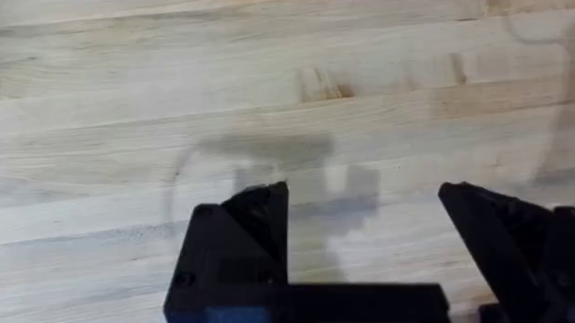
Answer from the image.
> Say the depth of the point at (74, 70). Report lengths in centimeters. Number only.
44
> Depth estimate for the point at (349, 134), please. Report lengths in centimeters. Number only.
47
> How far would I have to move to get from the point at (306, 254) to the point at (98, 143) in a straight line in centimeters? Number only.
32
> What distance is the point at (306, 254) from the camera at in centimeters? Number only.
46
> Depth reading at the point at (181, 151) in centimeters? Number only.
45
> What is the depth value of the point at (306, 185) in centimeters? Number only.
46
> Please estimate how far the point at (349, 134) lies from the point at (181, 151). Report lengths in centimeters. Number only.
23
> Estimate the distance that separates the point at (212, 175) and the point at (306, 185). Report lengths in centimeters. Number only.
13
